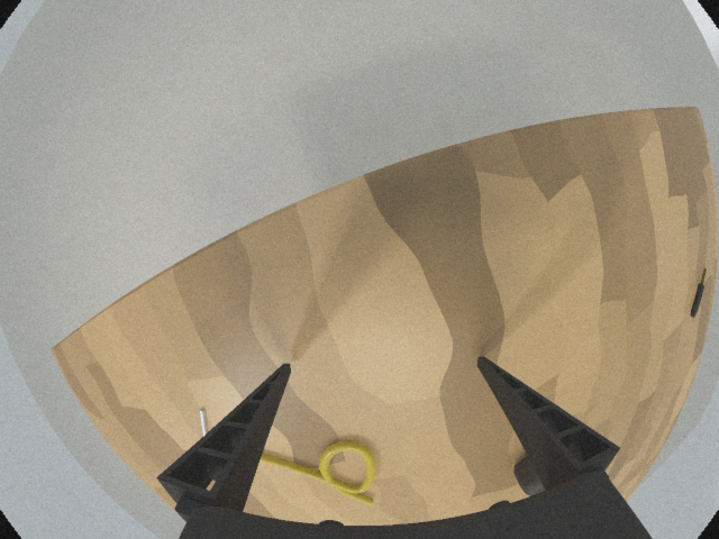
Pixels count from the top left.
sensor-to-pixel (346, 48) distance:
62.8 cm
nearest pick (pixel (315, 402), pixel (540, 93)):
pixel (315, 402)
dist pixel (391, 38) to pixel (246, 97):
48.8 cm
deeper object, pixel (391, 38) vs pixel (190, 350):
pixel (391, 38)
